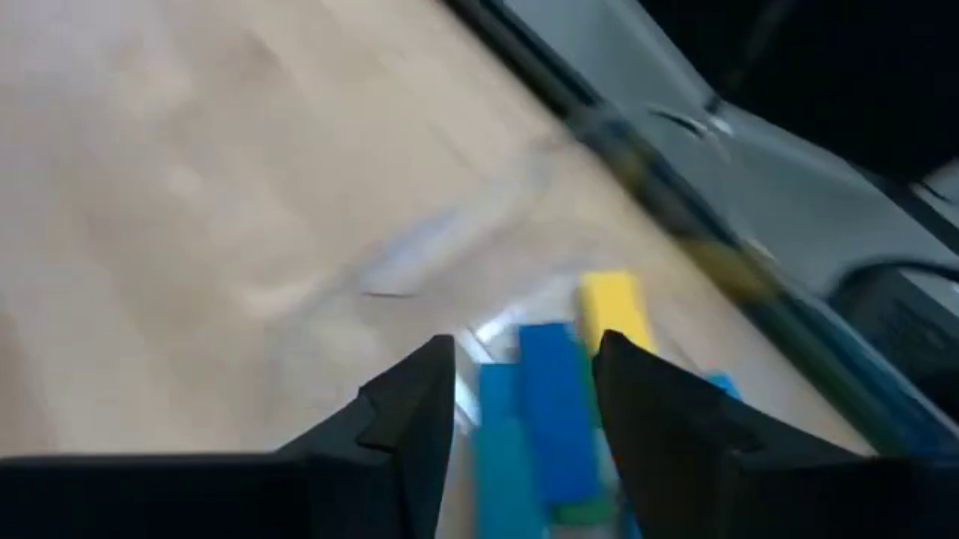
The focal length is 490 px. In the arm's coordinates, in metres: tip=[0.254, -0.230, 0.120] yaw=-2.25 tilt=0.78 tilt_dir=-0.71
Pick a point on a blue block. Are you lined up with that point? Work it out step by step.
Blue block: at (555, 409)
Going straight down, the gripper lands at: (502, 415)
Offset right in the image ≈ 0.020 m
Offset up in the image ≈ 0.002 m
Image right, in the arm's axes = (cos(yaw), sin(yaw)) = (cos(-2.25), sin(-2.25)) = (-0.628, -0.778)
Image up, in the arm's axes = (-sin(yaw), cos(yaw)) = (0.778, -0.628)
Move = offset right × image right + offset up × image up = 0.020 × (-0.628, -0.778) + 0.002 × (0.778, -0.628) = (-0.011, -0.017) m
Target = tip + move = (0.254, -0.230) + (-0.011, -0.017) = (0.243, -0.247) m
Distance to move = √((-0.011)² + (-0.017)²) = 0.02025 m
Lined up (within 0.02 m)? 0.02025 ≥ 0.02, so no
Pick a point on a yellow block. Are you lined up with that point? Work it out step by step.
Yellow block: at (610, 294)
Going straight down, the gripper lands at: (502, 415)
Offset right in the image ≈ 0.051 m
Offset up in the image ≈ 0.056 m
Image right, in the arm's axes = (cos(yaw), sin(yaw)) = (cos(-2.25), sin(-2.25)) = (-0.628, -0.778)
Image up, in the arm's axes = (-sin(yaw), cos(yaw)) = (0.778, -0.628)
Move = offset right × image right + offset up × image up = 0.051 × (-0.628, -0.778) + 0.056 × (0.778, -0.628) = (0.012, -0.075) m
Target = tip + move = (0.254, -0.230) + (0.012, -0.075) = (0.266, -0.305) m
Distance to move = √(0.012² + (-0.075)²) = 0.076 m
Lined up (within 0.02 m)? 0.076 ≥ 0.02, so no
